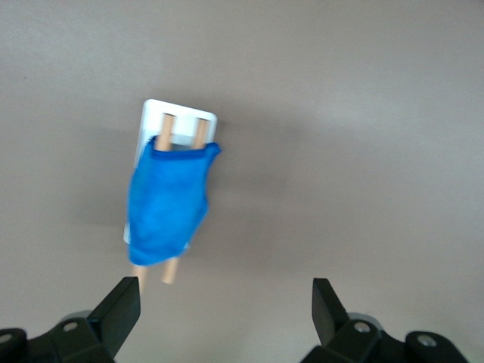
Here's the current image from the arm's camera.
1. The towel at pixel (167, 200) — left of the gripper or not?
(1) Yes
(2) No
1
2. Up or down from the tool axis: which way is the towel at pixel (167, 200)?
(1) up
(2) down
1
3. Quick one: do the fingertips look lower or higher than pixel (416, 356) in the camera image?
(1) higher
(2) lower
1
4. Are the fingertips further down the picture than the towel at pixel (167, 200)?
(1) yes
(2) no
1
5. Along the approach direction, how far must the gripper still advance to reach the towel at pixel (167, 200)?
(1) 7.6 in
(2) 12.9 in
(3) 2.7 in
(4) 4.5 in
1
